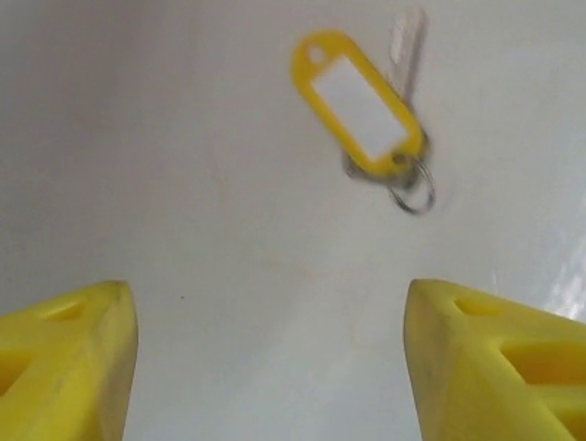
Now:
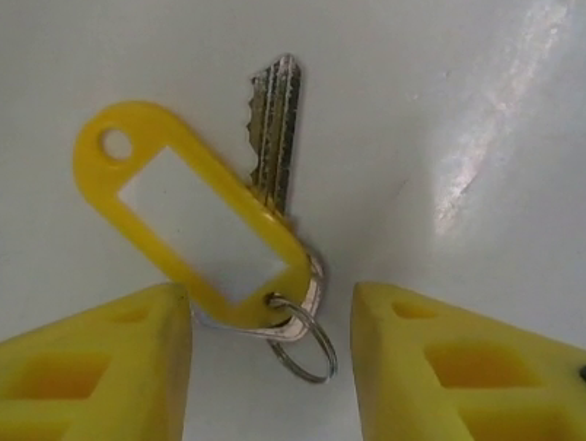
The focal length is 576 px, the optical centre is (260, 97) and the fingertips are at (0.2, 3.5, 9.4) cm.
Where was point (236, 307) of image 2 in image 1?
[374, 160]
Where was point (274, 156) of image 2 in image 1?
[405, 66]
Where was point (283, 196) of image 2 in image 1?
[409, 91]
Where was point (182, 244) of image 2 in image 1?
[345, 117]
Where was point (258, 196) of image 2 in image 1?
[394, 89]
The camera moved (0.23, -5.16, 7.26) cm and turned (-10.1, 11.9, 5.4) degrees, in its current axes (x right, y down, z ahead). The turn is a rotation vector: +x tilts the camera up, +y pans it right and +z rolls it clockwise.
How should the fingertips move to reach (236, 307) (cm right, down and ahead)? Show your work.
In image 1: (374, 160)
Lens distortion: small
Without the rotation = (374, 160) rotated by (10.1, -11.9, -5.4) degrees = (253, 53)
Disparity in y = 53 − 307 = -254 px
Pixels from centre = 53 − 97 = -44 px
Depth = (focal length × move down − pixels from centre × move ahead) ÷ disparity = (576 × (-5.16) − (-44) × 7.26) ÷ (-254) = (-2972.16 − (-319.44)) ÷ (-254) = -2652.72 ÷ (-254) = 10.4 cm
Right of the camera = (x − centre x) × depth ÷ focal length = (236 − 260) × 10.4 ÷ 576 = -0.4 cm
Down from the camera = (y − centre y) × depth ÷ focal length = (307 − 97) × 10.4 ÷ 576 = 3.8 cm
Offset = (right, down, depth) − fingertips = (-0.4, 3.8, 10.4) − (0.2, 3.5, 9.4) = (-0.6, 0.3, 1.0) cm
Between the fingers? maybe
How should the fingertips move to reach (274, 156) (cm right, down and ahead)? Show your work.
In image 1: (405, 66)
Lens distortion: small
Without the rotation = (405, 66) rotated by (10.1, -11.9, -5.4) degrees = (276, -44)
Disparity in y = -44 − 156 = -200 px
Pixels from centre = -44 − 97 = -141 px
Depth = (focal length × move down − pixels from centre × move ahead) ÷ disparity = (576 × (-5.16) − (-141) × 7.26) ÷ (-200) = (-2972.16 − (-1023.66)) ÷ (-200) = -1948.5 ÷ (-200) = 9.7 cm
Right of the camera = (x − centre x) × depth ÷ focal length = (274 − 260) × 9.7 ÷ 576 = 0.2 cm
Down from the camera = (y − centre y) × depth ÷ focal length = (156 − 97) × 9.7 ÷ 576 = 1.0 cm
Offset = (right, down, depth) − fingertips = (0.2, 1.0, 9.7) − (0.2, 3.5, 9.4) = (0.0, -2.5, 0.3) cm
Between the fingers? no
